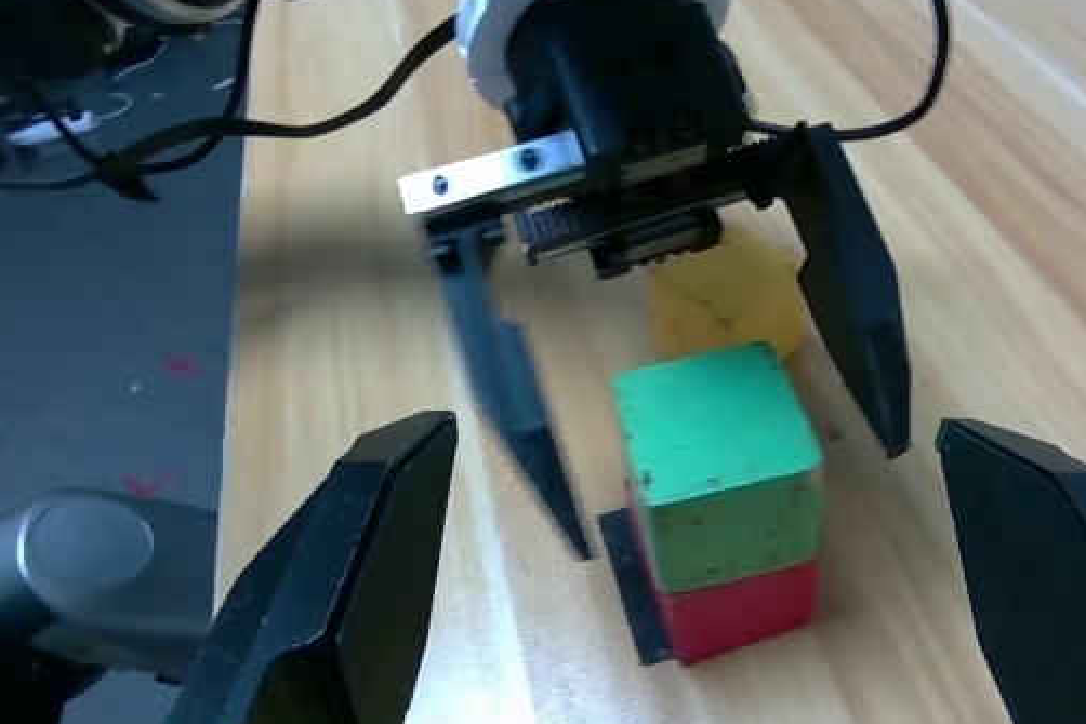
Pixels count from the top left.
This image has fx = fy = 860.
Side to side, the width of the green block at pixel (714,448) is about four centimetres.
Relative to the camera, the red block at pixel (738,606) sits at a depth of twenty-two centimetres.
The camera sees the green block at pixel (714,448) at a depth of nineteen centimetres.
